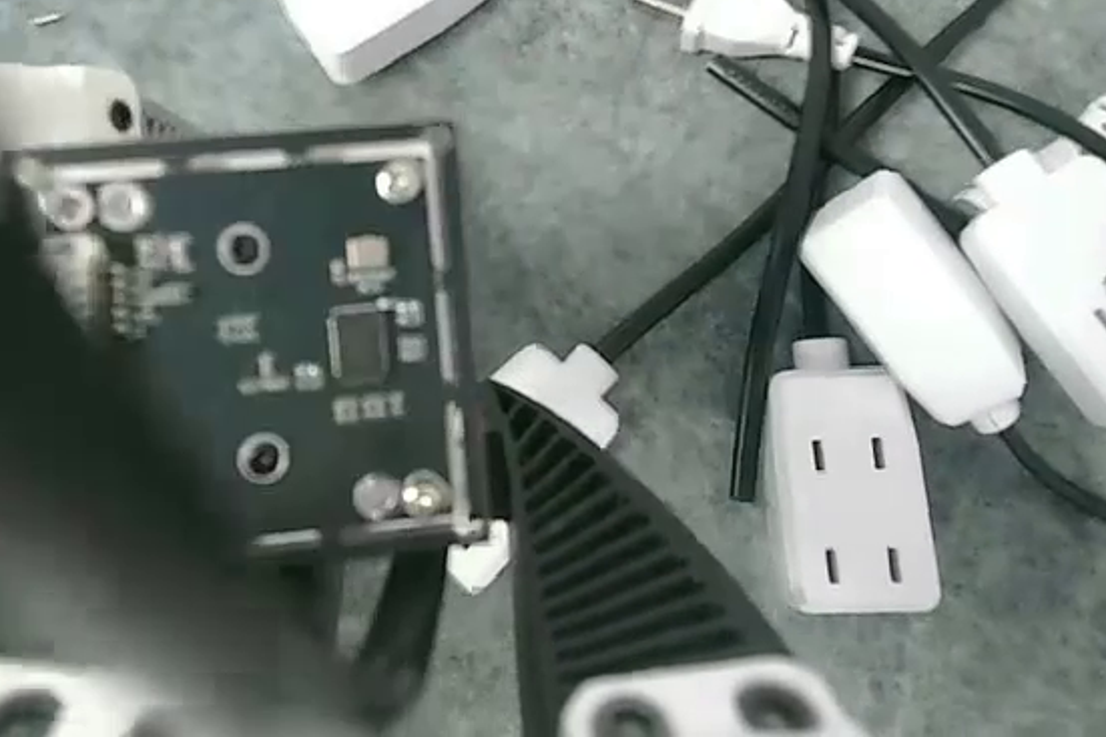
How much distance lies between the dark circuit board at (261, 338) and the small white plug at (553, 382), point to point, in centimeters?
10.7 centimeters
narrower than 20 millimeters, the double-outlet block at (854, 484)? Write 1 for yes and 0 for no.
0
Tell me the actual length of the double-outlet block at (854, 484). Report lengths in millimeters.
56 millimeters
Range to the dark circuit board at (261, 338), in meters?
0.100 meters
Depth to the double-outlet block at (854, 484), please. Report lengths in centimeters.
18.4 centimeters
